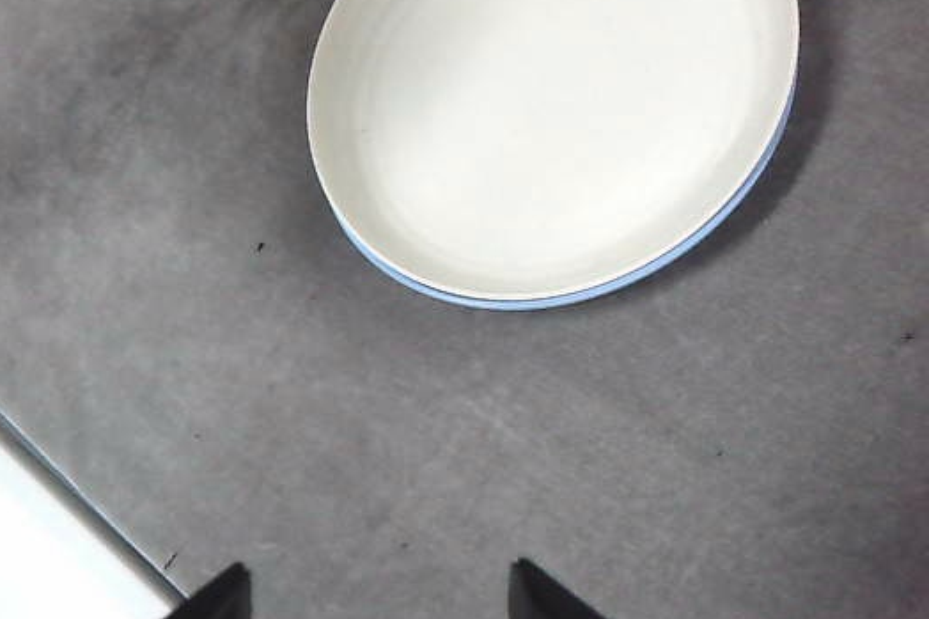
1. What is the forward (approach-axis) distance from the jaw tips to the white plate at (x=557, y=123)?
26.5 centimetres or so.
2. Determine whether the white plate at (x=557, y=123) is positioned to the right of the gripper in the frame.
yes
